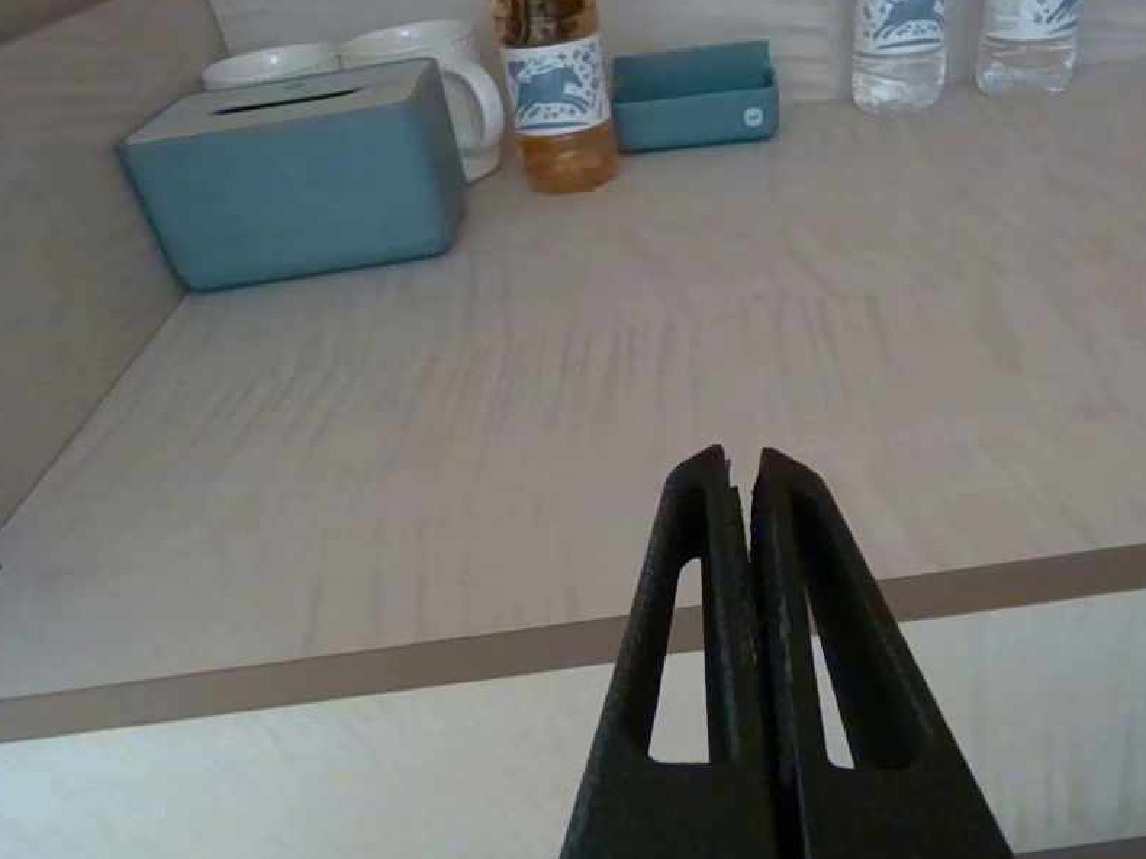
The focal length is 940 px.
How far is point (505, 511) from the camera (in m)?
0.342
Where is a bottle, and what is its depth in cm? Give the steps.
Location: (560, 122)
Edges: (509, 91), (605, 76)
Size in the image = sqrt((605 - 509)**2 + (91 - 76)**2) = 97 px
Real size ~ 5.8 cm
Depth = focal length * real size / size in the image = 940 * 5.8 / 97 = 56.2 cm
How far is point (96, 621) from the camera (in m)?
0.323
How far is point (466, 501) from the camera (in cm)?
35.0
